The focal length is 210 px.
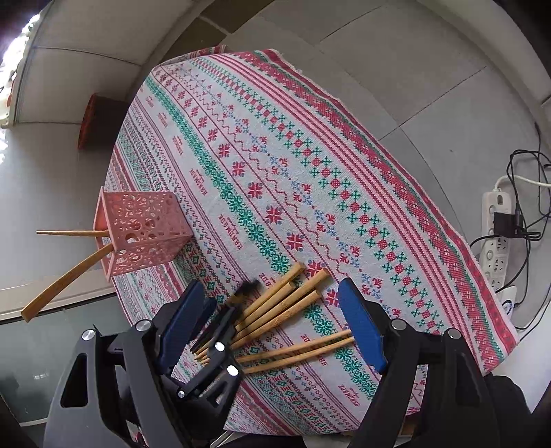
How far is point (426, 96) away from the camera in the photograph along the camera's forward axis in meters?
0.274

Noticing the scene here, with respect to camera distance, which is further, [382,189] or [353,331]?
[382,189]

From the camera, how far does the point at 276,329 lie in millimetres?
193

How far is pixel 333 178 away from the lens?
0.150 metres

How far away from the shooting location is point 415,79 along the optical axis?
0.909 ft

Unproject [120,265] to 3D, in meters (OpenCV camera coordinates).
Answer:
(-0.159, 0.039, 0.181)

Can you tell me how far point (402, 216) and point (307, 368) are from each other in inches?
6.61

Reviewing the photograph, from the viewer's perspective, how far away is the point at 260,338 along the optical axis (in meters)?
0.204

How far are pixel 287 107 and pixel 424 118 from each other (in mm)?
326

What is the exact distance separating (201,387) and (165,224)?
0.579 ft

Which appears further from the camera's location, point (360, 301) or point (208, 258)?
point (208, 258)

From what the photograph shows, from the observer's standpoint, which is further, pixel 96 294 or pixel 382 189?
pixel 96 294

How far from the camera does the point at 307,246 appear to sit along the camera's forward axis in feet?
0.553

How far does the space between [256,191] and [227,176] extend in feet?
0.129

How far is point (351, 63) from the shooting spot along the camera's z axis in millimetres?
339

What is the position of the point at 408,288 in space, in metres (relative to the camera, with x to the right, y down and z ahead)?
(0.100, 0.044, 0.128)

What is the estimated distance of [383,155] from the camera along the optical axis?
149mm
